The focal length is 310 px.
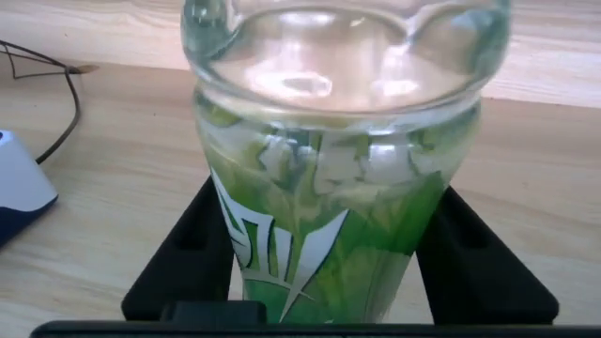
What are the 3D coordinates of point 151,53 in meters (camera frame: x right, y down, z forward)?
(-0.241, -0.186, 0.510)

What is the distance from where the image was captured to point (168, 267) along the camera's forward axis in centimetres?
7.3

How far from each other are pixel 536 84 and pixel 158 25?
1.788 ft

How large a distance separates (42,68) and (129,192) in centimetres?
41.8

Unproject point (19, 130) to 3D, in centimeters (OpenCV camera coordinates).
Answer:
(-32.3, -4.1, 35.7)

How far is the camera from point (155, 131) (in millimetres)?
352

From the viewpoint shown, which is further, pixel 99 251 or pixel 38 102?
pixel 38 102

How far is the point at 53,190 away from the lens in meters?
0.251

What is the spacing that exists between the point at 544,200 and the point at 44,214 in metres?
0.418

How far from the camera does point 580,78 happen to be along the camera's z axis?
0.376 metres

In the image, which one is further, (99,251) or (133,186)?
(133,186)

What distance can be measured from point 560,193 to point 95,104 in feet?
1.751

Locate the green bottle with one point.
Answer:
(328,188)

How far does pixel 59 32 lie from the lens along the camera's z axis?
0.532 metres

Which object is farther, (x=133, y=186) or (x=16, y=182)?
(x=133, y=186)

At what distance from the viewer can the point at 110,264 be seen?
210 mm

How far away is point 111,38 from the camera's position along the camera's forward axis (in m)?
0.514

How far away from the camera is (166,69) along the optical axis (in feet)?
1.672
